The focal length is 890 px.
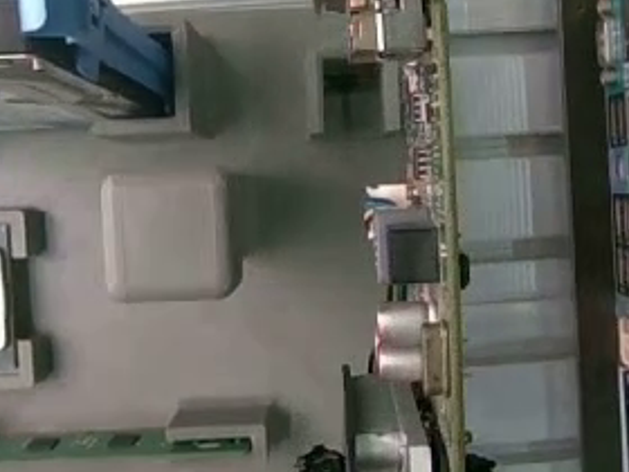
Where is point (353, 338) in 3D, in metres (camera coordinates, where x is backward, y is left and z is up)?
(-0.338, -0.015, -0.039)

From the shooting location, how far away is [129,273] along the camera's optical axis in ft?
0.647

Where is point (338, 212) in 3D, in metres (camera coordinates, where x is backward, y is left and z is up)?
(-0.335, -0.009, 0.009)

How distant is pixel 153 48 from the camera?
28.0 centimetres

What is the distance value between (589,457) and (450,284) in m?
0.232

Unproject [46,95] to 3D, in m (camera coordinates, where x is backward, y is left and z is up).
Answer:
(-0.237, 0.071, 0.037)

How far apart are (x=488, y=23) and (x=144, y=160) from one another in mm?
140

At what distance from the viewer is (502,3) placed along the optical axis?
0.335 m

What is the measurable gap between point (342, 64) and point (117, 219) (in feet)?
0.426

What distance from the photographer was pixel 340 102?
320 mm

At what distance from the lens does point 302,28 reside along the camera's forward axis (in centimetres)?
33.2

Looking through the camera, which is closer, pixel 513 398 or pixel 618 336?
pixel 618 336

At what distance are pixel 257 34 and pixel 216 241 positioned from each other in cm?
15.6

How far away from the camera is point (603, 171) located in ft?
1.050

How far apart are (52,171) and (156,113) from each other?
0.061m

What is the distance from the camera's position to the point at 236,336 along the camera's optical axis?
339 mm

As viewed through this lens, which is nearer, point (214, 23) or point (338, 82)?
point (338, 82)

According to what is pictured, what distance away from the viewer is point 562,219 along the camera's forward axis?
338mm

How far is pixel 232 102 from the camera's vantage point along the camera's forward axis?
334mm

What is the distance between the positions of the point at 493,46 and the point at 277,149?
0.301ft

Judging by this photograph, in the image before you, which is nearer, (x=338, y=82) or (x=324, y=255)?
(x=338, y=82)
